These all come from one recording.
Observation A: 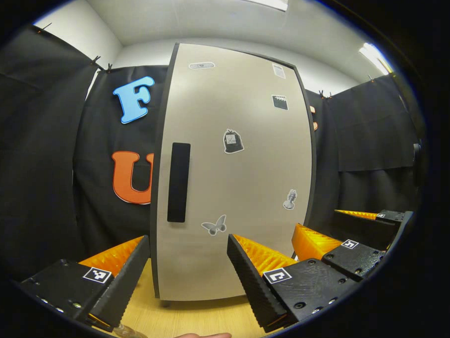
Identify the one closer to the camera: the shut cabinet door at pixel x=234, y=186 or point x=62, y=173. The shut cabinet door at pixel x=234, y=186
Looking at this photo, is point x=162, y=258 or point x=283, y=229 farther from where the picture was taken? Point x=283, y=229
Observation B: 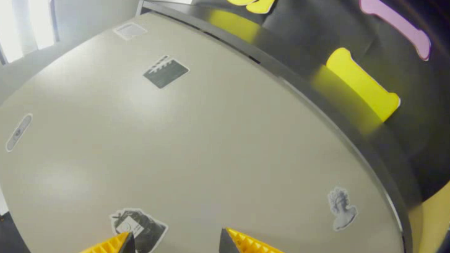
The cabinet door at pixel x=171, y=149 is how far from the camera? 15.7 cm
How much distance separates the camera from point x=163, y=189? 13.9 cm
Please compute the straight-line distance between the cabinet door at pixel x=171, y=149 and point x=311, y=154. 12.9 cm
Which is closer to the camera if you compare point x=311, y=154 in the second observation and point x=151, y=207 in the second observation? Point x=151, y=207 in the second observation
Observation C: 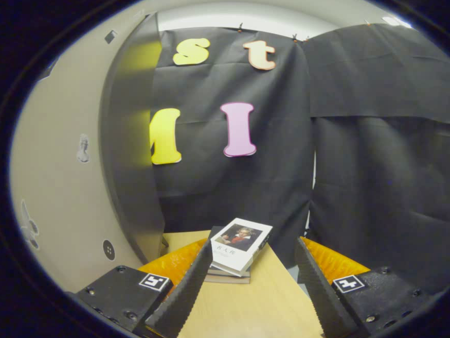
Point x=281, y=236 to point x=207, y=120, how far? 74.8 cm
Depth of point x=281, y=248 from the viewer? 79.7 cm
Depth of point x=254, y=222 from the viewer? 47.4 cm
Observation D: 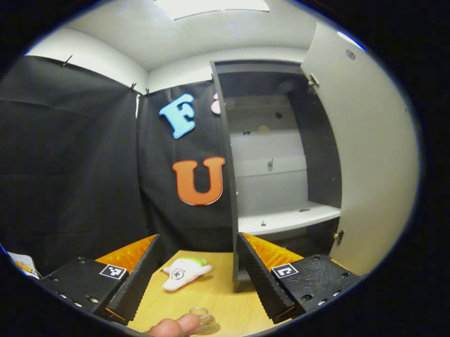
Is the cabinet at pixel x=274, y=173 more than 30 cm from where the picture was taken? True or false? True
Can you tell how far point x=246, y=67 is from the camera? 42.5 cm
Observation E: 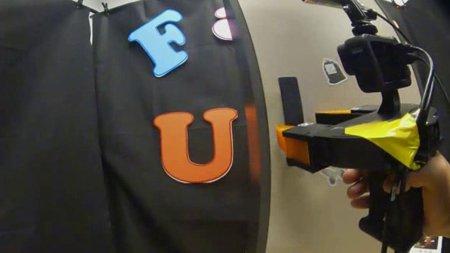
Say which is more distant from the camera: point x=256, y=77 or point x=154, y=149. Point x=154, y=149
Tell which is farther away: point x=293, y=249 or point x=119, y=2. Point x=119, y=2
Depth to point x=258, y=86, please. 37.2 cm
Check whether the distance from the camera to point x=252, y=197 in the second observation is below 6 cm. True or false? False
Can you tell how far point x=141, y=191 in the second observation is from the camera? 13.5 cm
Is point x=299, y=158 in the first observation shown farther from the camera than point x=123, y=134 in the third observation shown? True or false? True
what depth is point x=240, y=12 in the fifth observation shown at 38.9 cm
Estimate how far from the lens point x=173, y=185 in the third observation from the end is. 65.5 cm
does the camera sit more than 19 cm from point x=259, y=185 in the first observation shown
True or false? True
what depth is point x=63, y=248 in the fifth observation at 60.2 cm
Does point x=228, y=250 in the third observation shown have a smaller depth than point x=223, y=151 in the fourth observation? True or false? True
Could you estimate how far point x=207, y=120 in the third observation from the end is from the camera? 65.9 cm
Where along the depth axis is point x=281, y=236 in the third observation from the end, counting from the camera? 77.9 cm
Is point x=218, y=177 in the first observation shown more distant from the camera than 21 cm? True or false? True
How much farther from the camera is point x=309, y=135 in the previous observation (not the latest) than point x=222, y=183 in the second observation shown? 42.5 cm
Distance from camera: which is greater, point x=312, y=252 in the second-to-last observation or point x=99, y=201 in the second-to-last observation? Point x=99, y=201 in the second-to-last observation
